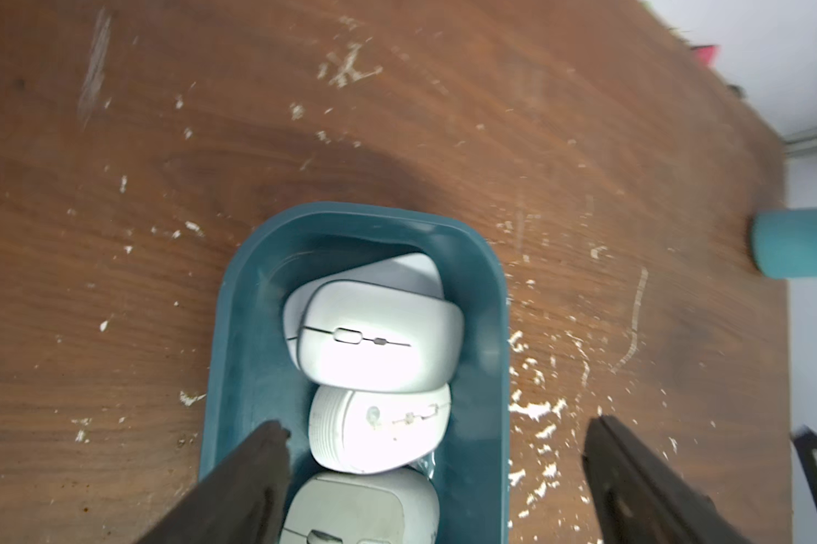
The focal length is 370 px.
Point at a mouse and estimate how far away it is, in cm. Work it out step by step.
Location: (380, 339)
Opposite edges: (300, 326), (458, 353)
Size in pixels = √((458 - 300)² + (353 - 326)²) = 160 px
Real size ≈ 9.9 cm
Depth = focal length × real size / size in pixels = 370 × 9.9 / 160 = 22.9 cm
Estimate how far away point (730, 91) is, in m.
0.578
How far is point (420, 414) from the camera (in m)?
0.241
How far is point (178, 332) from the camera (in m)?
0.204
